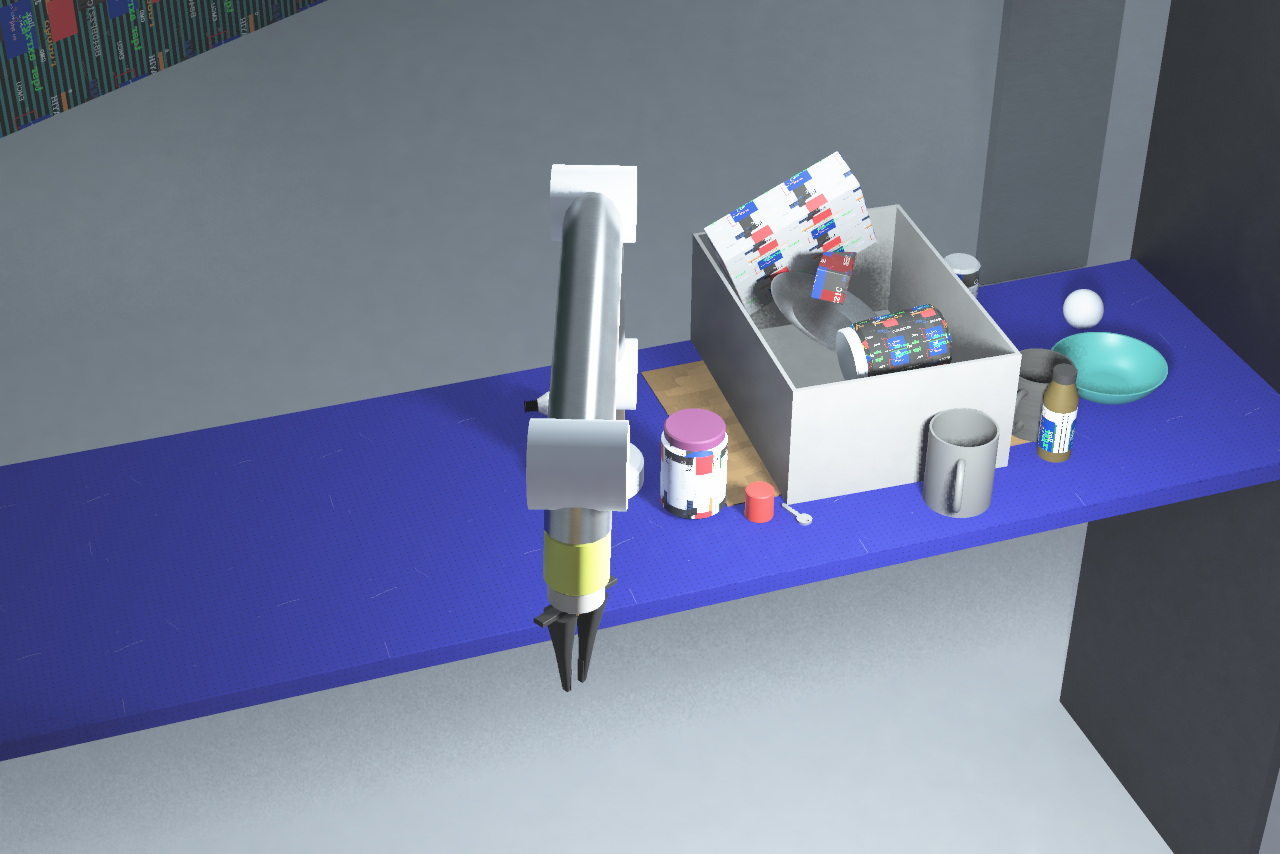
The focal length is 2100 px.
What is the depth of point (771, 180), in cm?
520.5
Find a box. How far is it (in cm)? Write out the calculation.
Position in the image: (791, 229)
Edges: (724, 273), (861, 193)
Size in the image = sqrt((861 - 724)**2 + (273 - 193)**2) = 159 px
Real size ~ 20.4 cm
Distance = focal length * real size / size in the image = 2100 * 20.4 / 159 = 269.4 cm
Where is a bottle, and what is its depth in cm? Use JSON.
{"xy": [1059, 415], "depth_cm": 265.3}
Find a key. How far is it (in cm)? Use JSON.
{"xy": [799, 517], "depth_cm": 259.0}
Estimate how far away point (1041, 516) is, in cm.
260.2
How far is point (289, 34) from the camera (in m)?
5.903
